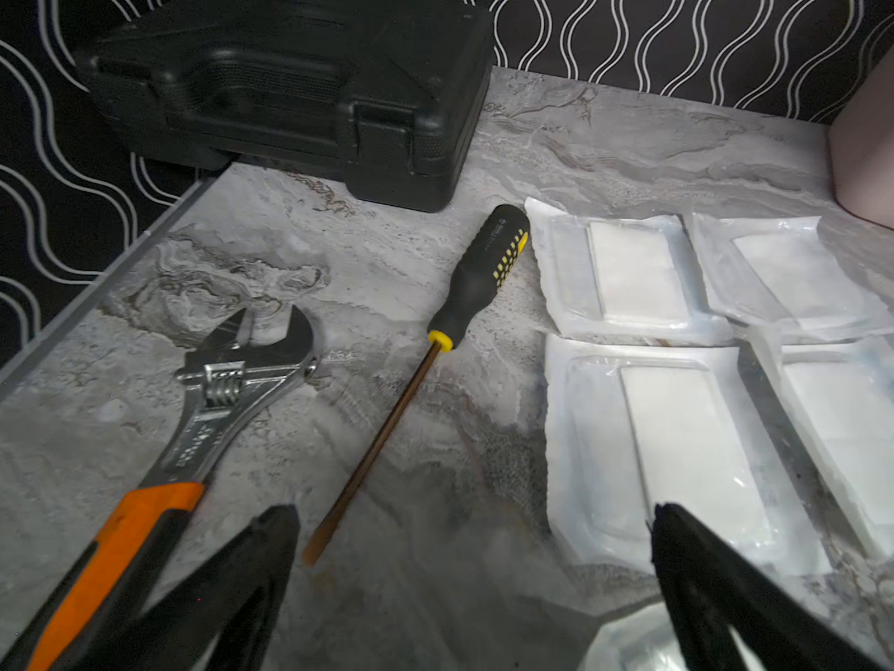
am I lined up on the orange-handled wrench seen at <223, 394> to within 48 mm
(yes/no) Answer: No
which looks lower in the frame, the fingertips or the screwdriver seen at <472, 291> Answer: The fingertips are lower in the frame.
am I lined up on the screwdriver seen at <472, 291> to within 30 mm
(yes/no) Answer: Yes
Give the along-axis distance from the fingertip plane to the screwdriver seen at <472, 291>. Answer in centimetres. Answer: 12.0 cm in the pointing direction.
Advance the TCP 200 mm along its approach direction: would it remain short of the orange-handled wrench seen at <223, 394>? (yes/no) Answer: No
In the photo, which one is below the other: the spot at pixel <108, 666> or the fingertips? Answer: In the photo, the spot at pixel <108, 666> is below the fingertips.
